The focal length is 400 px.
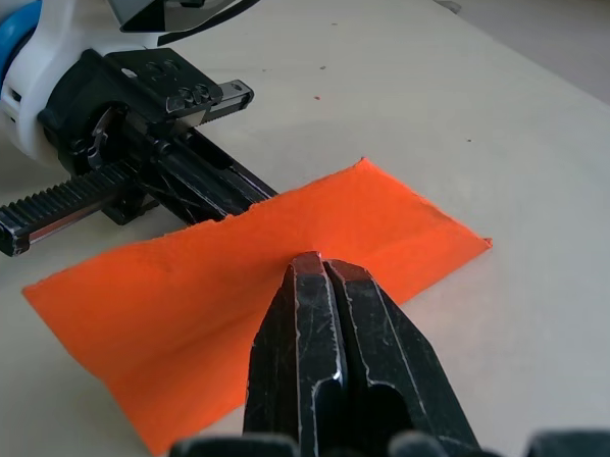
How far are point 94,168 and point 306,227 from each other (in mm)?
87

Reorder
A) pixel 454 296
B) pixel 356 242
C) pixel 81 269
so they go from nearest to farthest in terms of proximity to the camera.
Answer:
pixel 81 269 < pixel 356 242 < pixel 454 296

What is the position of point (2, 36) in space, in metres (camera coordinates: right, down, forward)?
(-0.102, -0.065, 0.129)

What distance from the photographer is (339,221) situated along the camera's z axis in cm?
11.5

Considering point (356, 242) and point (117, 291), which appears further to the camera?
point (356, 242)

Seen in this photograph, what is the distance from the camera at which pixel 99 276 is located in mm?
93

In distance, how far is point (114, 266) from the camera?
3.71 inches

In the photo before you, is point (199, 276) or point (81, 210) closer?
point (199, 276)

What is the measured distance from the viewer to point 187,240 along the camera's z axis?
9.9 cm

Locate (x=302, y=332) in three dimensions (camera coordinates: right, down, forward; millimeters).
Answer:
(0, 17, 65)

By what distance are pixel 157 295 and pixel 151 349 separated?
15 mm

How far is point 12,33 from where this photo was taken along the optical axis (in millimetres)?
129

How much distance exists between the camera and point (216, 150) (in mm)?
143

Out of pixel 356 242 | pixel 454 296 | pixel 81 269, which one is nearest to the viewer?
pixel 81 269

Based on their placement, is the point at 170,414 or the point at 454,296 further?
the point at 454,296

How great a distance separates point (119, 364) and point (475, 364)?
11.2 centimetres

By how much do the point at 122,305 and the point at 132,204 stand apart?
0.219 feet

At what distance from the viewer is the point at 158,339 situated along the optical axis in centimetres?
10.2

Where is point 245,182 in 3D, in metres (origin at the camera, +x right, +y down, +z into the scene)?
(-0.021, -0.017, 0.141)

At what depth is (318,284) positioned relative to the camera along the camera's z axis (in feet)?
0.25

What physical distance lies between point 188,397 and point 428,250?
0.289ft

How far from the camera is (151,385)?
0.343 ft
